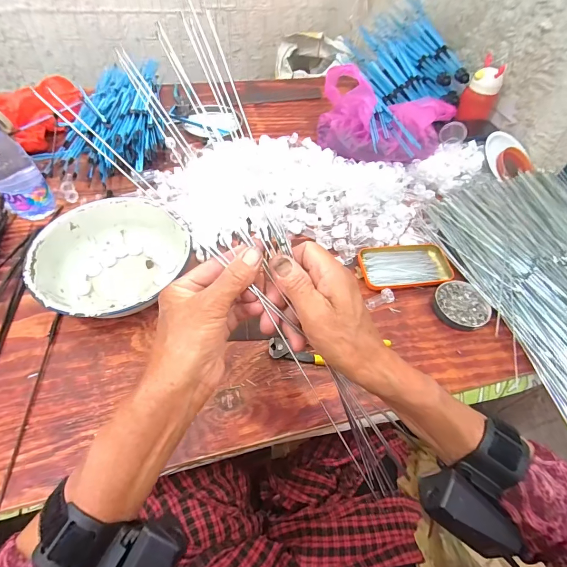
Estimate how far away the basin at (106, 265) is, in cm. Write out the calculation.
Edges: (25, 257), (189, 257)
Real size ≈ 24.0 cm
Size in the image = 189 − 25 = 164 px
Focal length ≈ 340 px
Distance = focal length × real size / size in the image = 340 × 24.0 / 164 = 49.8 cm
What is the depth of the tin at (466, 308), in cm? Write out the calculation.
Edges: (432, 307), (491, 307)
Real size ≈ 9.0 cm
Size in the image = 491 − 432 = 59 px
Distance = focal length × real size / size in the image = 340 × 9.0 / 59 = 51.9 cm
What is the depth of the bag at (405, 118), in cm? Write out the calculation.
Edges: (324, 94), (438, 142)
Real size ≈ 25.5 cm
Size in the image = √((438 − 324)² + (142 − 94)²) = 124 px
Distance = focal length × real size / size in the image = 340 × 25.5 / 124 = 69.9 cm
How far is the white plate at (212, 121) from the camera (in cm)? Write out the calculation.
Edges: (183, 123), (241, 123)
Real size ≈ 13.0 cm
Size in the image = 241 − 183 = 58 px
Distance = focal length × real size / size in the image = 340 × 13.0 / 58 = 76.2 cm
